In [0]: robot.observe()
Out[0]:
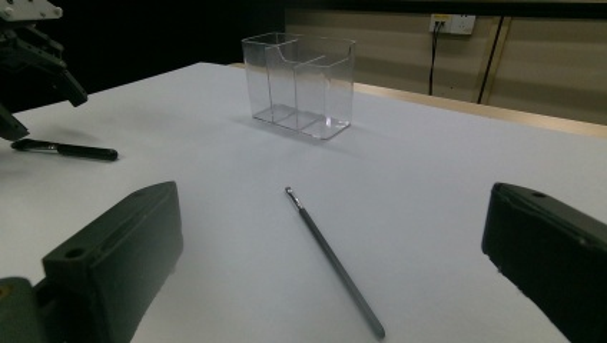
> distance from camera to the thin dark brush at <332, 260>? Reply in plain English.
The thin dark brush at <332, 260> sits about 8.2 inches away.
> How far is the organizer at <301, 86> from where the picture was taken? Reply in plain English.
That's 13.4 inches.
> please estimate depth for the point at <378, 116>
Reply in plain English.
I'd estimate 16.0 inches.
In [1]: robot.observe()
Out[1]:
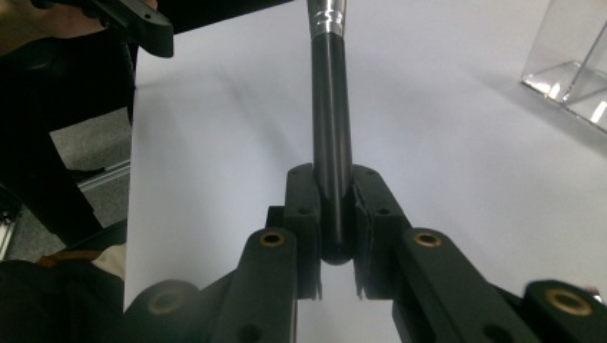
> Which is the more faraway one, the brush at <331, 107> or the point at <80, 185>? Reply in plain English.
The point at <80, 185>, I'd say.
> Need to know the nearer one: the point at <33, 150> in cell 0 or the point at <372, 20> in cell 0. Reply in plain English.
That would be the point at <33, 150> in cell 0.
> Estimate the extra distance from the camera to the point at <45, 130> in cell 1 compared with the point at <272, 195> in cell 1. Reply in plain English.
It's 6.4 inches farther away.
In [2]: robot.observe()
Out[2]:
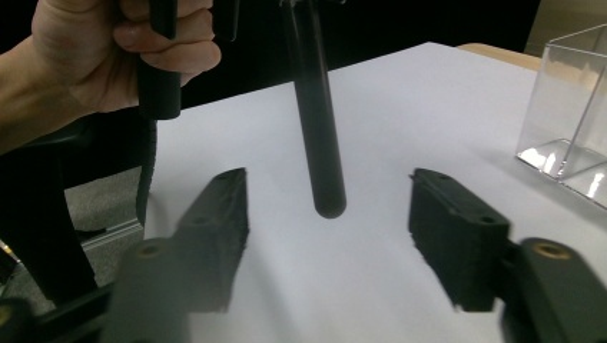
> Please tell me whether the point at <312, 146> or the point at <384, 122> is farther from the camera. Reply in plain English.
The point at <384, 122> is more distant.
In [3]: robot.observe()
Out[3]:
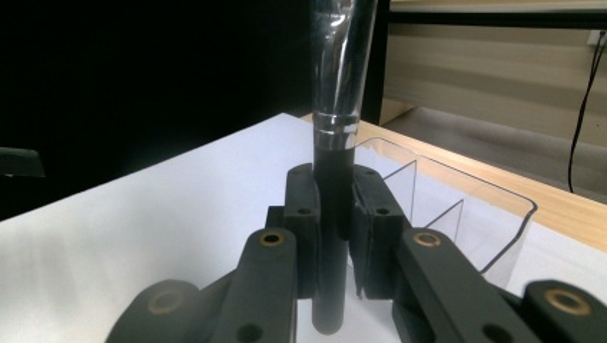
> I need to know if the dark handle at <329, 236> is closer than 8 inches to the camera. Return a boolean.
true
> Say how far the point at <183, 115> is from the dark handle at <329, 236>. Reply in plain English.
Around 31.0 inches.
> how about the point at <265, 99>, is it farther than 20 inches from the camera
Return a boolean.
true
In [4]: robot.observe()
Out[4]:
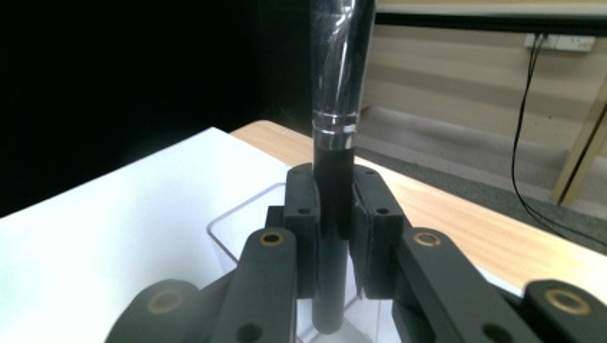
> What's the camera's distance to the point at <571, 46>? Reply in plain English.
36.9 inches.
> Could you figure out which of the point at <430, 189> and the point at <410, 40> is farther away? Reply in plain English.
The point at <410, 40> lies farther out.
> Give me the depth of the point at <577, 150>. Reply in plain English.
I'd estimate 42.3 inches.
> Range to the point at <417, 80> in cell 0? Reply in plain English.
About 57.6 inches.
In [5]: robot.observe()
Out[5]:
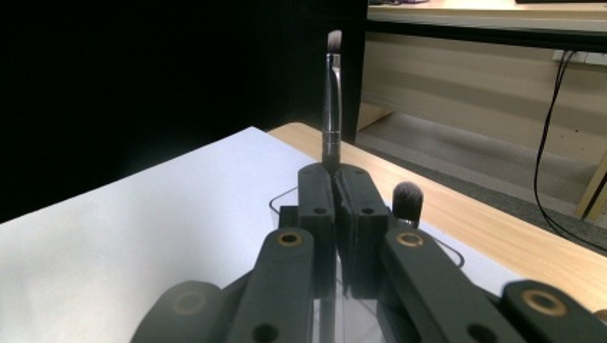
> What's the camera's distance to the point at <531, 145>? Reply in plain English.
It's 46.6 inches away.
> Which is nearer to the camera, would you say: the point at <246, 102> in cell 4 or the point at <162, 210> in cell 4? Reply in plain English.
Should be the point at <162, 210> in cell 4.
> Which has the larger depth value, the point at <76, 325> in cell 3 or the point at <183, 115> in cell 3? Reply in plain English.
The point at <183, 115> in cell 3 is further away.
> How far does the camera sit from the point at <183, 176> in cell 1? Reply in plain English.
Its depth is about 9.8 inches.
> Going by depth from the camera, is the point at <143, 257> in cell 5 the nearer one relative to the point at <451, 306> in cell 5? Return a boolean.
false
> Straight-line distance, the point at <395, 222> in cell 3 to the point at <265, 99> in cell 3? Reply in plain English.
approx 35.4 inches
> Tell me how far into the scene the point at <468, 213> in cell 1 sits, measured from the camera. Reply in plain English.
Close to 7.3 inches.
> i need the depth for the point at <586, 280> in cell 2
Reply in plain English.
Looks like 2.2 inches.
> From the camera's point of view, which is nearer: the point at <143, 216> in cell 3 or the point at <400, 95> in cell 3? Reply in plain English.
The point at <143, 216> in cell 3, I think.
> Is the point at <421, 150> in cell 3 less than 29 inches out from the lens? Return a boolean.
true
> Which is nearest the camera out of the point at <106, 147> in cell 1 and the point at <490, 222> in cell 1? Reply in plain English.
It's the point at <490, 222> in cell 1.
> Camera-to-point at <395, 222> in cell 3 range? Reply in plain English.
Somewhere near 2.8 inches.
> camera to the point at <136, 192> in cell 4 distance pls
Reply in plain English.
15.4 inches, roughly.
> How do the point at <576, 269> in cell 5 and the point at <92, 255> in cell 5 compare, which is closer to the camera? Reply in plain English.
That would be the point at <576, 269> in cell 5.
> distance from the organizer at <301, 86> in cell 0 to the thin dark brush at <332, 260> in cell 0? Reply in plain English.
Estimated: 8.0 inches.
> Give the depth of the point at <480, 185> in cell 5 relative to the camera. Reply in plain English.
54.7 inches from the camera.
